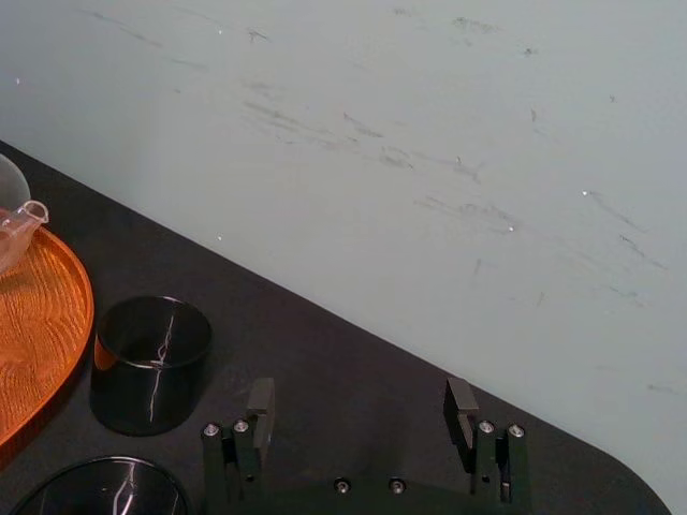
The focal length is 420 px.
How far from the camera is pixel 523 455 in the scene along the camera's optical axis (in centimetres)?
14.4

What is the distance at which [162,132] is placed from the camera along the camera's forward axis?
1.478 feet

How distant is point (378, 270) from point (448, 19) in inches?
9.02

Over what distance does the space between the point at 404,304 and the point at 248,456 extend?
12.05 inches

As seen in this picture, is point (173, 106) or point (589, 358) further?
point (173, 106)

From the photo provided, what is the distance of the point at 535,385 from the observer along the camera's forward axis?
0.425 meters

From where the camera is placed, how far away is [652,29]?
0.302 metres

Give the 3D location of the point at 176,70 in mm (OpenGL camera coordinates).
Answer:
(-170, 195, -421)

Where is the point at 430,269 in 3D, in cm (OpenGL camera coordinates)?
(8.3, -0.6, -41.4)

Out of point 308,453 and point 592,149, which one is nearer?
point 308,453

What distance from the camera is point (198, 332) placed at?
0.932ft

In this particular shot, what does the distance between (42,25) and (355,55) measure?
353mm

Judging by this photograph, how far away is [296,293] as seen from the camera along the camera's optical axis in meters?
0.468

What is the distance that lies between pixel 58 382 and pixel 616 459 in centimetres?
47.7

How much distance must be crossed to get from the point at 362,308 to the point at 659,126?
300mm

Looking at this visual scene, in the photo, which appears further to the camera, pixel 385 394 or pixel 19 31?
pixel 19 31

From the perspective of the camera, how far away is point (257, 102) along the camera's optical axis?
0.407 metres

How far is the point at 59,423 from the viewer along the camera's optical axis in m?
0.247

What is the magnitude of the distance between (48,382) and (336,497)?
9.11 inches

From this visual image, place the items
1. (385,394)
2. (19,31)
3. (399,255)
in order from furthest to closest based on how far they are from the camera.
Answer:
1. (19,31)
2. (399,255)
3. (385,394)

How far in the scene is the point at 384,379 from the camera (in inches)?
15.26

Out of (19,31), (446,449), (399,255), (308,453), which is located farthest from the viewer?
(19,31)

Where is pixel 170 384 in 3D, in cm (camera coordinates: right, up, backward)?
(-10.2, -7.0, -24.4)
